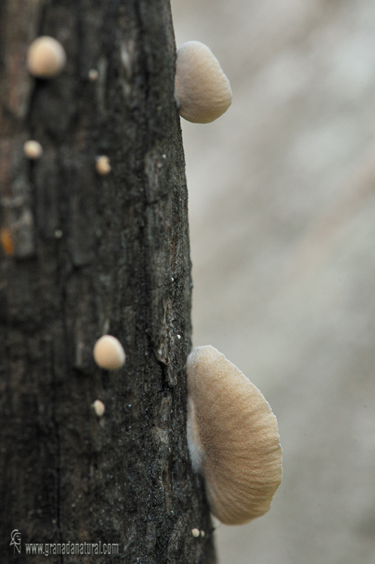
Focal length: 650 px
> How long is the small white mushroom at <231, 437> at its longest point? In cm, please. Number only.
1.5
